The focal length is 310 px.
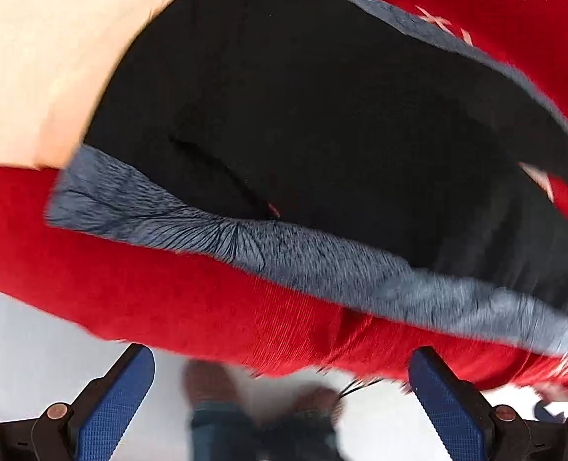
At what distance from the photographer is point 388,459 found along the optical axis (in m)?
0.637

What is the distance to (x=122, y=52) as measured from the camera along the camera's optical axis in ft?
0.587

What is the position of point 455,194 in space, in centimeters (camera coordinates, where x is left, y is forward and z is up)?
(-12.4, 19.7, 2.8)

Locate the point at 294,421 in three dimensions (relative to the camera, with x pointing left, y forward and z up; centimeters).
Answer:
(-2.4, 55.0, -39.9)

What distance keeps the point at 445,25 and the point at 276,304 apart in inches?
18.37

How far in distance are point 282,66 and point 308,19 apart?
8.4 centimetres

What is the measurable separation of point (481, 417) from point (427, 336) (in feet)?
0.621

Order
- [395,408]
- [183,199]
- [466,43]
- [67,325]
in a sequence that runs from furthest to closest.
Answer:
[395,408]
[67,325]
[466,43]
[183,199]

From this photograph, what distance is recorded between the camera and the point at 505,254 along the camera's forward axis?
20.6 centimetres

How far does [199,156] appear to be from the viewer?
0.167 m

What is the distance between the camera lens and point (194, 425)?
47.3cm

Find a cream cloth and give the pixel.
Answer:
(4, 69)

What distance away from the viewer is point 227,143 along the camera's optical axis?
171 mm

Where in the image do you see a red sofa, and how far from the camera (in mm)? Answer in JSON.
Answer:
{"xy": [178, 297], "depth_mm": 191}

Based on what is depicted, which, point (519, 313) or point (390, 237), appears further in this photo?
point (519, 313)

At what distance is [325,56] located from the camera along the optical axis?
8.38 inches

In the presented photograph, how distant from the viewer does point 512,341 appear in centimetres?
22.3

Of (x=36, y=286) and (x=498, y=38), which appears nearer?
(x=36, y=286)

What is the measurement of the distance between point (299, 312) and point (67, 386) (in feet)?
2.190
